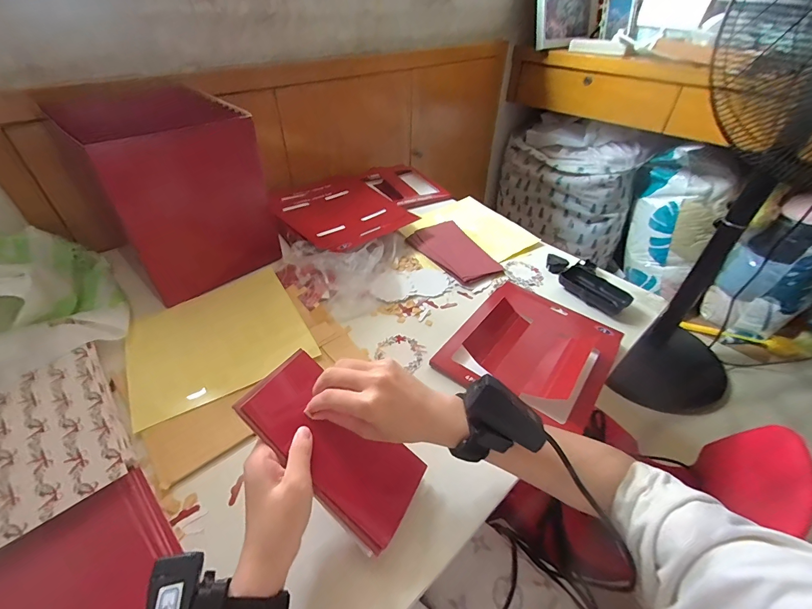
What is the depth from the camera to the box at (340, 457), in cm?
33.9
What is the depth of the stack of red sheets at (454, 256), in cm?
68.4
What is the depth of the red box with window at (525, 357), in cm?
51.4
